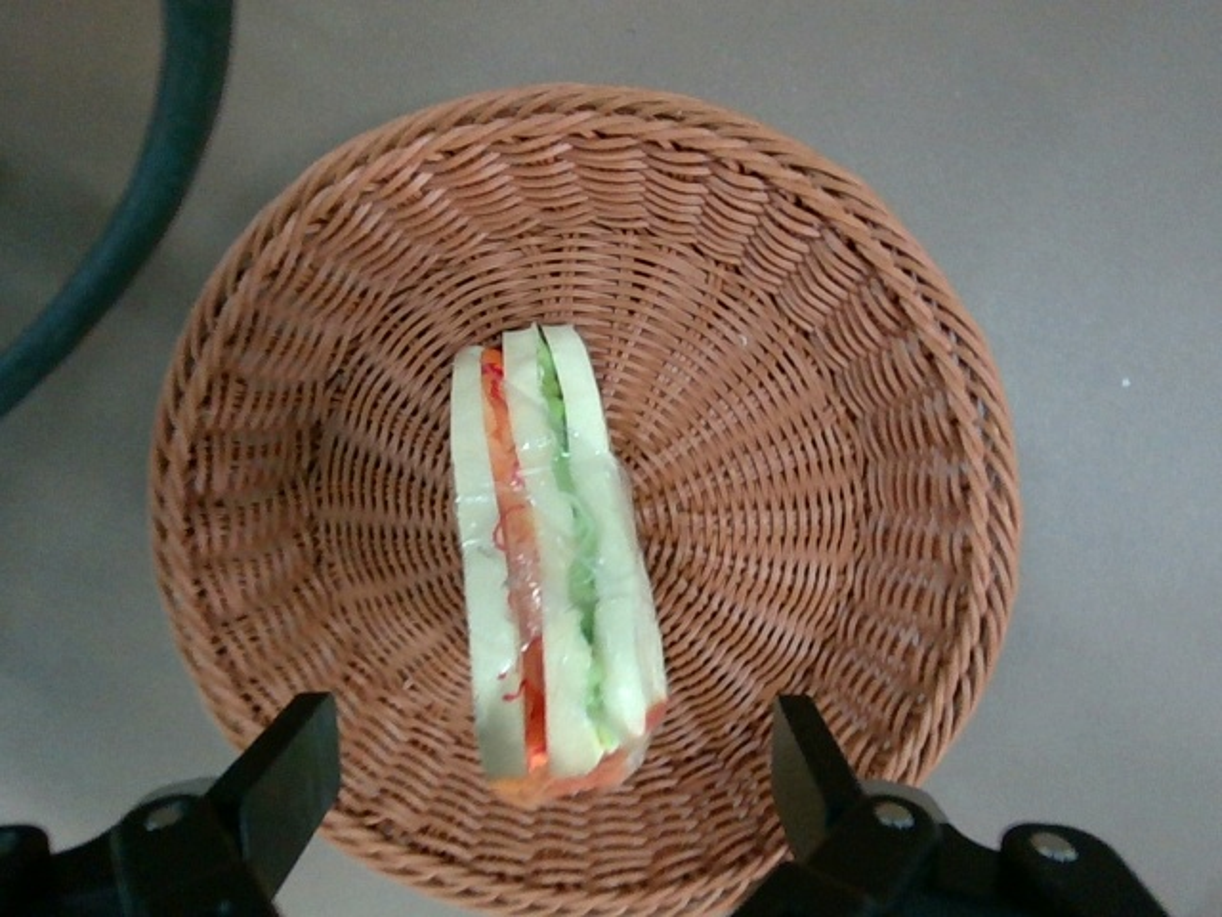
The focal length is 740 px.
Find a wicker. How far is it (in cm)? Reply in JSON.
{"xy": [802, 423], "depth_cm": 27.9}
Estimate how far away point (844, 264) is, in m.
0.23
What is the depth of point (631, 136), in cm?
22.8
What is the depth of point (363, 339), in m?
0.28
